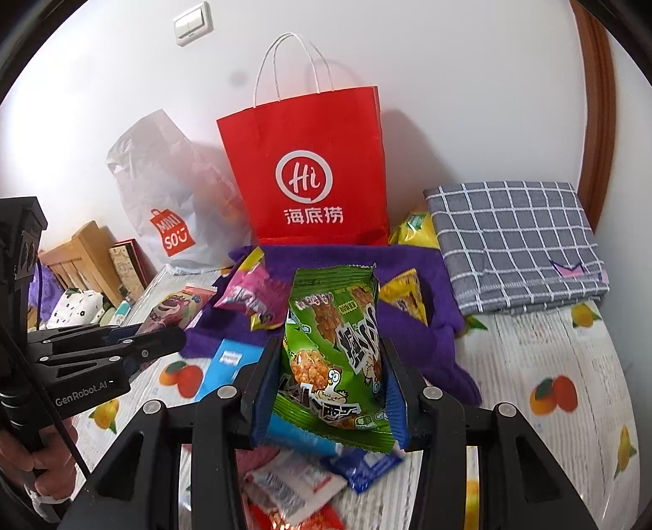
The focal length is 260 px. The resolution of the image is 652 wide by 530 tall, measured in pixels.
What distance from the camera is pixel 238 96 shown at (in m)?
0.398

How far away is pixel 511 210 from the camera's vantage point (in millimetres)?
352

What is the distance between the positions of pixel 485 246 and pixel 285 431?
0.355m

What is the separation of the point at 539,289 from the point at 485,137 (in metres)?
0.283

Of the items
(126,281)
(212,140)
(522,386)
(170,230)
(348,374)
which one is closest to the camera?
(348,374)

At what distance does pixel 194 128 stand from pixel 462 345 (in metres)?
0.623

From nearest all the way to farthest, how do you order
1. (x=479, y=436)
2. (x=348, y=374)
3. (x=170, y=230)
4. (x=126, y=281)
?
(x=479, y=436)
(x=348, y=374)
(x=170, y=230)
(x=126, y=281)

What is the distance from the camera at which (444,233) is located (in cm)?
35.5

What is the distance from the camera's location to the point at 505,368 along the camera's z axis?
0.233 metres

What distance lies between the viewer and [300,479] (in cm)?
16.9

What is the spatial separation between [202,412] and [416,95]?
1.588 ft

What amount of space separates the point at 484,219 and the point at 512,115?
22.2 centimetres

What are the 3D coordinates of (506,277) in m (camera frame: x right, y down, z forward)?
(0.253, 0.015, 0.297)

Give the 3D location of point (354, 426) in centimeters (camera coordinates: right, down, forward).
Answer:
(1.2, 6.8, 9.2)

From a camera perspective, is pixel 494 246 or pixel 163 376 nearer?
pixel 163 376

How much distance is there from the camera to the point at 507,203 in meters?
0.356

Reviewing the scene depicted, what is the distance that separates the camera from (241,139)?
0.328 metres

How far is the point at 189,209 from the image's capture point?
1.241ft

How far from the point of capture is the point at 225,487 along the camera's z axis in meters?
0.039

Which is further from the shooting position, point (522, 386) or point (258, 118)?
point (258, 118)

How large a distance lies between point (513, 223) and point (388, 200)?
24.0 cm

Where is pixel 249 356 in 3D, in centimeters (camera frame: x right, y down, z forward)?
(-7.9, 9.3, 24.7)

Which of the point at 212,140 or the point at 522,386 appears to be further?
the point at 212,140
